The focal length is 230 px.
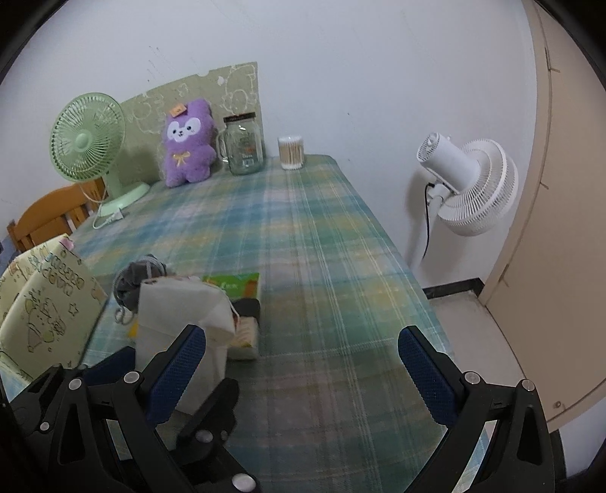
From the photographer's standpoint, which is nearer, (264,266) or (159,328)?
(159,328)

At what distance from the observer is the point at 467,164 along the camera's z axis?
1.403 feet

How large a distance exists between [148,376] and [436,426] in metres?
0.164

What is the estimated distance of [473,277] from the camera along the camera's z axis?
1.008 metres

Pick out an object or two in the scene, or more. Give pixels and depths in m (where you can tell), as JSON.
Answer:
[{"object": "wooden chair", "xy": [49, 220]}, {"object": "white floor fan", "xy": [466, 186], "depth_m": 0.456}, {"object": "green packet", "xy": [235, 284], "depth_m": 0.185}]

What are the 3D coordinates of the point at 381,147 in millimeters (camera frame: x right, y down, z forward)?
(230, -327, 588)

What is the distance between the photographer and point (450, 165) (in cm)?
43.6

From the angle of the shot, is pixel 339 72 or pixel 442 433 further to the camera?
pixel 339 72

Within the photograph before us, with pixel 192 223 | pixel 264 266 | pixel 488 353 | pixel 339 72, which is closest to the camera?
pixel 264 266

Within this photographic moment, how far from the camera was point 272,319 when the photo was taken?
0.189 meters

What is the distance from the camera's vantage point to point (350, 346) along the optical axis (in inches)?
6.42

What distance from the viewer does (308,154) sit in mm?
591

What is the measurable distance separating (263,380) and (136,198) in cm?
57.5

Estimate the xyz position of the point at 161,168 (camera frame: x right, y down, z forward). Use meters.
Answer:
(-0.410, -0.271, 0.560)

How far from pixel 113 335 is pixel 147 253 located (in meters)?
0.142

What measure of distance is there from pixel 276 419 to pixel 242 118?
50.5cm

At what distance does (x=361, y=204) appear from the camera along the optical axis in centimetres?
34.0

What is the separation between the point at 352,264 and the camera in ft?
0.768
